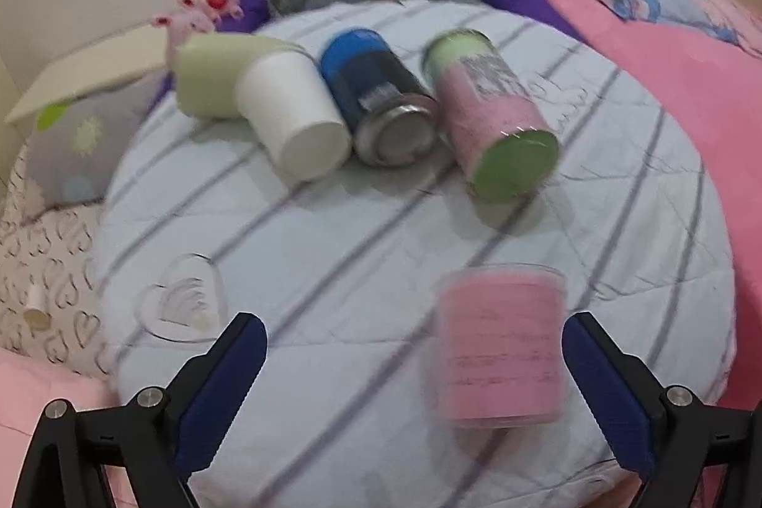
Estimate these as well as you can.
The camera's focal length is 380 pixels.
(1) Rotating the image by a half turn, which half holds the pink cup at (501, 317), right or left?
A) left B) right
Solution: A)
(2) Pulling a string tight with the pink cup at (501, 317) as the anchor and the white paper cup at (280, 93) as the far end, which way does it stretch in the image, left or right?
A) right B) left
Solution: B)
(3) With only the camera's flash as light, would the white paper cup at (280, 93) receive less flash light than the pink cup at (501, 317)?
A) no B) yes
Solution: B)
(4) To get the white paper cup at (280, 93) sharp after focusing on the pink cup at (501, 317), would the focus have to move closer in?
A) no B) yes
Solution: A)
